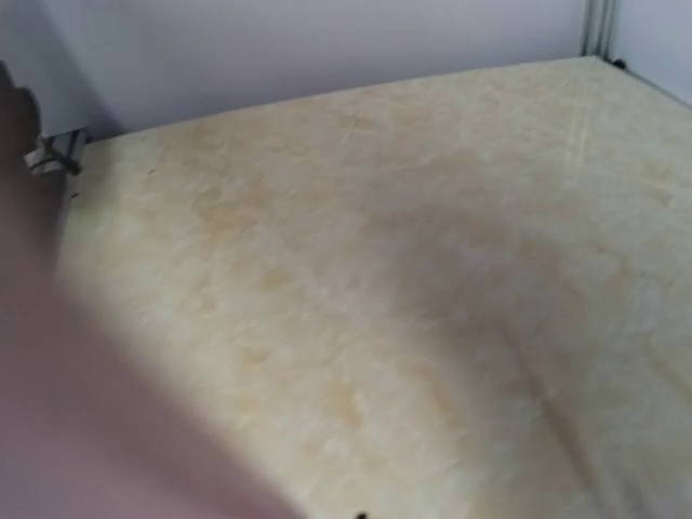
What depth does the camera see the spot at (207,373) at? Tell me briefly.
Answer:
Estimated at 328 millimetres.
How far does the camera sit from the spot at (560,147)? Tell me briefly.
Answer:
About 522 millimetres.
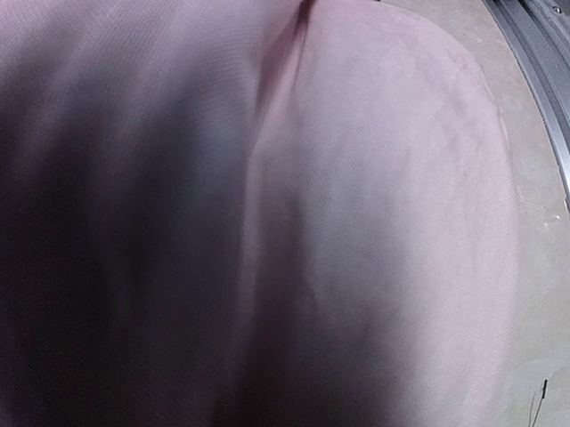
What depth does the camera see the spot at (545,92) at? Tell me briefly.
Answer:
Estimated at 132 millimetres.
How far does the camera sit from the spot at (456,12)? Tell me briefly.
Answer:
About 178 millimetres.
